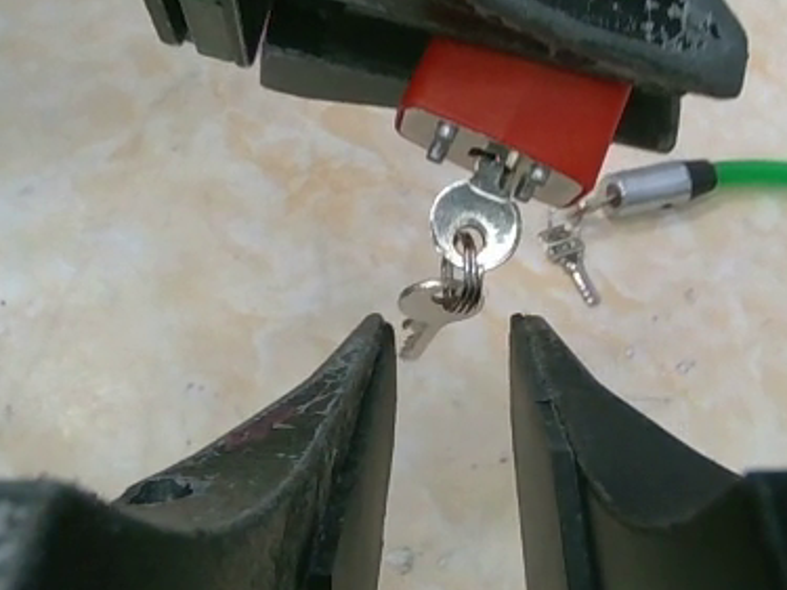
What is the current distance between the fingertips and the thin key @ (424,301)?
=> 13 millimetres.
